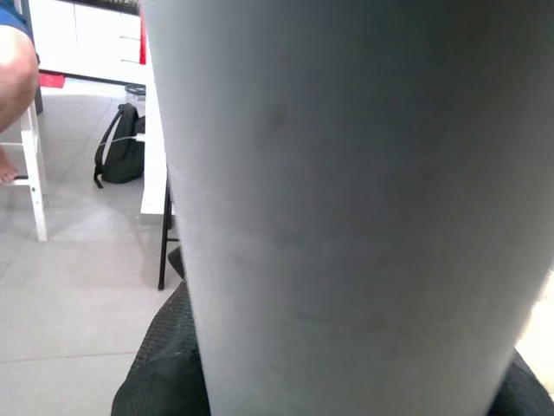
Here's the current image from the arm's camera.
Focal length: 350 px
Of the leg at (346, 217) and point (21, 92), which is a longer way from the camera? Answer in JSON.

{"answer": "point (21, 92)"}

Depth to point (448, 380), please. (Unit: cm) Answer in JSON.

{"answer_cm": 6.0}

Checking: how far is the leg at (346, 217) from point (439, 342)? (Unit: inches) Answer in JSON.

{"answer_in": 1.0}

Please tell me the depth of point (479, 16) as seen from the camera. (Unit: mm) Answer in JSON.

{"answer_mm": 41}

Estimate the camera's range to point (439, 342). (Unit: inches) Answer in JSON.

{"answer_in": 2.2}

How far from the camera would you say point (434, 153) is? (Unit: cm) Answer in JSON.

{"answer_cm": 4.5}

